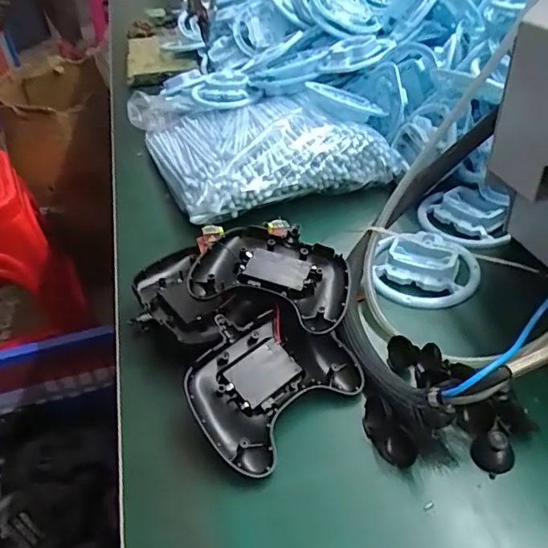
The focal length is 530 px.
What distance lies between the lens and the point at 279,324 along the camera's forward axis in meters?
0.419

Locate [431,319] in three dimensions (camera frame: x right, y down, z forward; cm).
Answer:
(13.7, 3.9, 45.9)

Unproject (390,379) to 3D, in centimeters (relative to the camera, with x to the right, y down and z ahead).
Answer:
(8.4, 7.7, 38.4)

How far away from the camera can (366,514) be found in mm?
324

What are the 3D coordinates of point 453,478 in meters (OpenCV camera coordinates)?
(0.115, 0.131, 0.341)

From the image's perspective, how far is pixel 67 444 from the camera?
2.993ft

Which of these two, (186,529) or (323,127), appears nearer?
(186,529)

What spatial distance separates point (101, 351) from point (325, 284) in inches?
25.68

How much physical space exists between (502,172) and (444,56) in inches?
10.47

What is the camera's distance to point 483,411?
36.6 cm

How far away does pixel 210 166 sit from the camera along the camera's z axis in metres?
0.596

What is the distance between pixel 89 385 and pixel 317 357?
0.744 metres

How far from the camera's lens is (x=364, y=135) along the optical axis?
60.1 centimetres

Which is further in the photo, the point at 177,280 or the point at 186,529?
the point at 177,280

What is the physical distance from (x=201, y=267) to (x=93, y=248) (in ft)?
4.429

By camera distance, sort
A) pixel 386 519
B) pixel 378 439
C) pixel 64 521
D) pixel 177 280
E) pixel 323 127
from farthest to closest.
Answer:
pixel 64 521
pixel 323 127
pixel 177 280
pixel 378 439
pixel 386 519

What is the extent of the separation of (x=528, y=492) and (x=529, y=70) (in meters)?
0.301

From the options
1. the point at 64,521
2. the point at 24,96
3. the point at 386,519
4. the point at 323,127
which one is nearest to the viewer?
the point at 386,519

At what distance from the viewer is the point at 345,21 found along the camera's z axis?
0.801 metres

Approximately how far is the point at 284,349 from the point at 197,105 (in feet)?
1.674

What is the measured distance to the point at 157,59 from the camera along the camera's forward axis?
110.0cm

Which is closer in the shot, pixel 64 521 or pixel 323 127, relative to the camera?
pixel 323 127

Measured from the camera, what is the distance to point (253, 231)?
0.471 m
